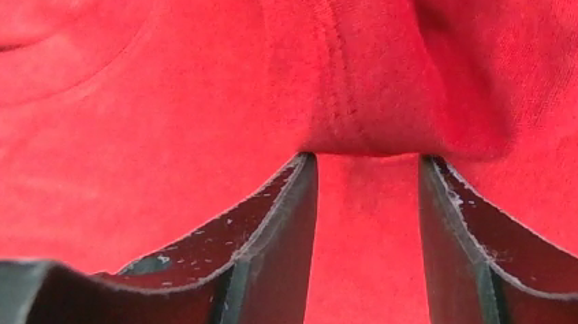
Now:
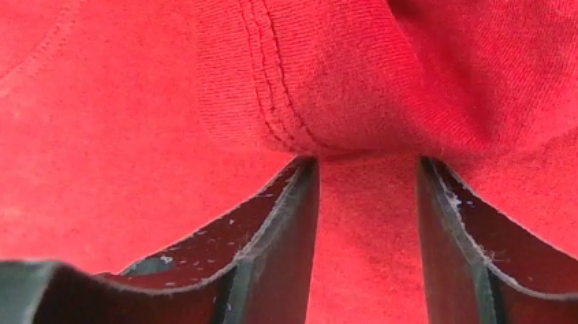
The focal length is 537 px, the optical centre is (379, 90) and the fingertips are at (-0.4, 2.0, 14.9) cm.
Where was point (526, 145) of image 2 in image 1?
[539, 143]
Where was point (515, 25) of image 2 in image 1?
[530, 37]
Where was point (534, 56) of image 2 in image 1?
[546, 64]
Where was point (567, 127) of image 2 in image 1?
[575, 127]
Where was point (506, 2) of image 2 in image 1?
[522, 17]
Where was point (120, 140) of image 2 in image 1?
[188, 132]
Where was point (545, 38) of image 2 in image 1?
[555, 49]
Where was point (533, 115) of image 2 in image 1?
[544, 116]
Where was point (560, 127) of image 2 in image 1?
[569, 127]
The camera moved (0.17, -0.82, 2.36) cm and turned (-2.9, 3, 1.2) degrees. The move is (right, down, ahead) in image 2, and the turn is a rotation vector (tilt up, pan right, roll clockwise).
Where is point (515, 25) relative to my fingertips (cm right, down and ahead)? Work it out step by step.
Same point in image 1: (530, 37)
Lens distortion: small
Corrected for the turn = (530, 37) rotated by (2.9, -3, -1.2) degrees = (500, 7)
Parallax in y = 7 - 25 = -18 px
Pixels from centre = 7 - 90 = -83 px
Depth = (focal length * move down - pixels from centre * move ahead) / parallax = (537 * (-0.82) - (-83) * 2.36) / (-18) = (-440.34 - (-195.88)) / (-18) = -244.46 / (-18) = 13.6 cm
Right of the camera = (x - centre x) * depth / focal length = (515 - 379) * 13.6 / 537 = 3.4 cm
Down from the camera = (y - centre y) * depth / focal length = (25 - 90) * 13.6 / 537 = -1.6 cm
Offset = (right, down, depth) - fingertips = (3.4, -1.6, 13.6) - (-0.4, 2.0, 14.9) = (3.8, -3.6, -1.3) cm
Between the fingers? no
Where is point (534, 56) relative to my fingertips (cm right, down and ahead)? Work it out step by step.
Same point in image 1: (546, 64)
Lens distortion: small
Corrected for the turn = (546, 64) rotated by (2.9, -3, -1.2) degrees = (515, 34)
Parallax in y = 34 - 56 = -22 px
Pixels from centre = 34 - 90 = -56 px
Depth = (focal length * move down - pixels from centre * move ahead) / parallax = (537 * (-0.82) - (-56) * 2.36) / (-22) = (-440.34 - (-132.16)) / (-22) = -308.18 / (-22) = 14.0 cm
Right of the camera = (x - centre x) * depth / focal length = (534 - 379) * 14.0 / 537 = 4.0 cm
Down from the camera = (y - centre y) * depth / focal length = (56 - 90) * 14.0 / 537 = -0.9 cm
Offset = (right, down, depth) - fingertips = (4.0, -0.9, 14.0) - (-0.4, 2.0, 14.9) = (4.4, -2.9, -0.9) cm
Between the fingers? no
